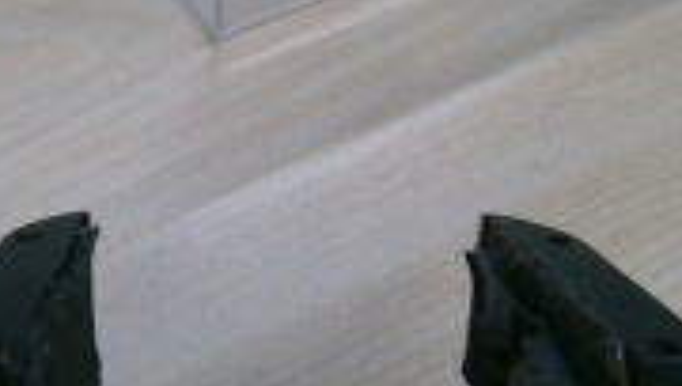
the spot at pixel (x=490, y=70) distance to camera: 19cm
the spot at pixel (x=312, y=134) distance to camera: 17cm
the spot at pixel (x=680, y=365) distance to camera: 7cm
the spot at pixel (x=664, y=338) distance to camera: 8cm
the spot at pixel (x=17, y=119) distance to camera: 16cm
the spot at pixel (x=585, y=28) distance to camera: 20cm
